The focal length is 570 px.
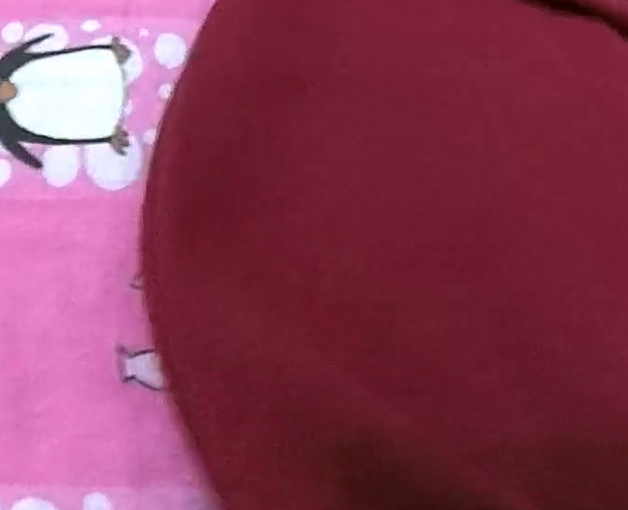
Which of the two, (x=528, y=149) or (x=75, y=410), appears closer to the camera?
(x=75, y=410)

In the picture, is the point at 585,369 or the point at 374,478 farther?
the point at 585,369

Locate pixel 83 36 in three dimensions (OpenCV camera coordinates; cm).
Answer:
(-7.2, -7.2, 16.1)

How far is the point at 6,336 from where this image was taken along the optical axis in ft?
0.384

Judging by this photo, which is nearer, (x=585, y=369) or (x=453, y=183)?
(x=585, y=369)

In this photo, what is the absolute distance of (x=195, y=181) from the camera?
13.6cm

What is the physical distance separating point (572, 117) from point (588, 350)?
0.088m

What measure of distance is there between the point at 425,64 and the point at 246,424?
126 millimetres

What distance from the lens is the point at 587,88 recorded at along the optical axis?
191 millimetres

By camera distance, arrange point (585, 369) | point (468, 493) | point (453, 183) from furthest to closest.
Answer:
point (453, 183) > point (585, 369) > point (468, 493)

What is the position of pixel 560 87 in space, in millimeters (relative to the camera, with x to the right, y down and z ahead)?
(86, -65, 187)

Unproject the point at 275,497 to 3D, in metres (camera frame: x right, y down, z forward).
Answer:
(-0.008, 0.048, 0.106)

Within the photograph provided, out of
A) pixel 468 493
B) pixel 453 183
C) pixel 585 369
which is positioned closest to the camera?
pixel 468 493

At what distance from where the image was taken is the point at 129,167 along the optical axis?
0.473 feet

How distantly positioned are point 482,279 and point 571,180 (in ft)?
0.179

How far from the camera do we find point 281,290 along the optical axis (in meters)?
0.129

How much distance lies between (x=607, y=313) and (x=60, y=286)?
0.142m

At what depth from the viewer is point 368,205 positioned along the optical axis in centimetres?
14.6

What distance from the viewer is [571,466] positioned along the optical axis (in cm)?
12.2

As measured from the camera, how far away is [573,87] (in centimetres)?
18.9

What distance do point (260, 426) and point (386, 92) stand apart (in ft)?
0.344

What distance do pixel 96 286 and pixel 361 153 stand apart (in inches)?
3.01

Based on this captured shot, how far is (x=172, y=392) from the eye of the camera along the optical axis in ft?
0.382
